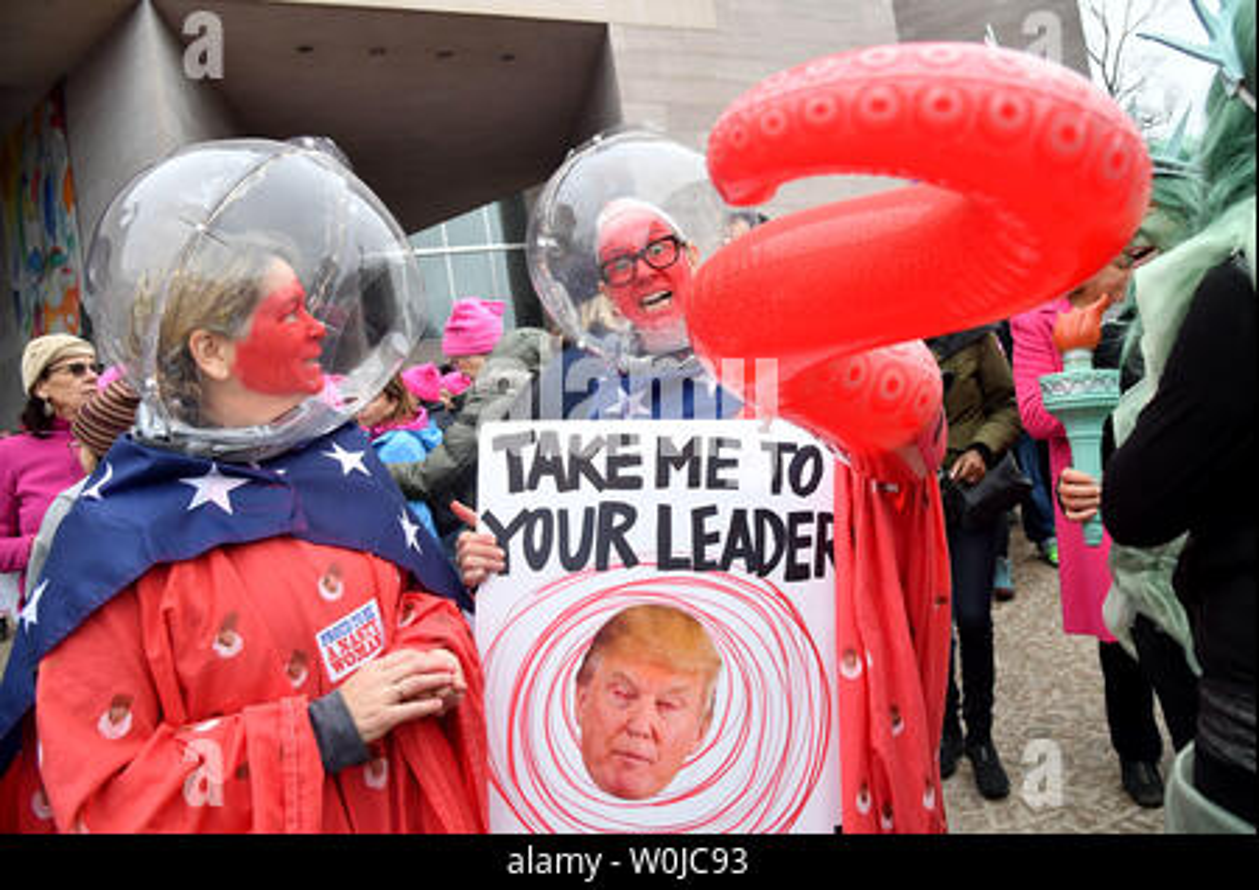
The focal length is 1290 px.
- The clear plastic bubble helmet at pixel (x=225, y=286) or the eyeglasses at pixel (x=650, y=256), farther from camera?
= eyeglasses
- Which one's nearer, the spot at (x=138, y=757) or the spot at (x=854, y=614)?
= spot at (x=138, y=757)
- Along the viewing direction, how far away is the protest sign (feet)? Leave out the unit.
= 5.7
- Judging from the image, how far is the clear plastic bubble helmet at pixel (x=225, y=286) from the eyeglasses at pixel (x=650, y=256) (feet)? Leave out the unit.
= 2.0
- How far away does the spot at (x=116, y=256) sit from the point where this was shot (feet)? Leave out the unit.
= 5.2
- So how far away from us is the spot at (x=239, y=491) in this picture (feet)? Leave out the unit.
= 5.2
